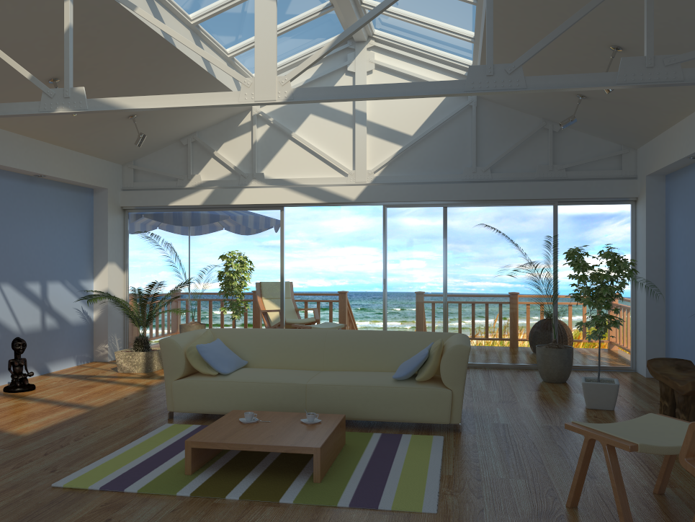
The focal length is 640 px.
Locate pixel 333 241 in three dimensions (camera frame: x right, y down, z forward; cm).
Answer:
(-31, -43, 1455)

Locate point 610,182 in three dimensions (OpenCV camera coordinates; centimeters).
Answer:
(301, -90, 735)

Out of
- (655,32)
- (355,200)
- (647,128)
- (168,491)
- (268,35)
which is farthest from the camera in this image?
(355,200)

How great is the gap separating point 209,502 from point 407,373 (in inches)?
75.1

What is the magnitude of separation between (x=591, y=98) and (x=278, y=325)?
14.7 ft

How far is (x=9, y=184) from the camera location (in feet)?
21.7

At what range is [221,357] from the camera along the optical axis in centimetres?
513

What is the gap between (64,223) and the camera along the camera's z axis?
7536mm

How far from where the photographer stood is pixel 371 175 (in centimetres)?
787

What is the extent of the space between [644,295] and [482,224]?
1936 mm

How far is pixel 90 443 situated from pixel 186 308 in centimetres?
407

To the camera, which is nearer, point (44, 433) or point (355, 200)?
point (44, 433)

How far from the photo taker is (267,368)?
217 inches

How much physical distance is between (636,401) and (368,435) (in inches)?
107

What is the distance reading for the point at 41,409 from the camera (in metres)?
5.38

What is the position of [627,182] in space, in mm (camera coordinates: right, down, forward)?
(3199, -892, 7321)

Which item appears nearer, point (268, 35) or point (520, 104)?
point (268, 35)

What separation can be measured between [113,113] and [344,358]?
3.73 m

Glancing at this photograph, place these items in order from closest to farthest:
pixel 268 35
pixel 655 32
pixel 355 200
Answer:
pixel 268 35, pixel 655 32, pixel 355 200

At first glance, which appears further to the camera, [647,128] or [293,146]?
[293,146]

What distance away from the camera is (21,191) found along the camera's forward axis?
6.79 metres

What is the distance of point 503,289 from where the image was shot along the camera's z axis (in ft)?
25.0

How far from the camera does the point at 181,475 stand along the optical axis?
3657 mm
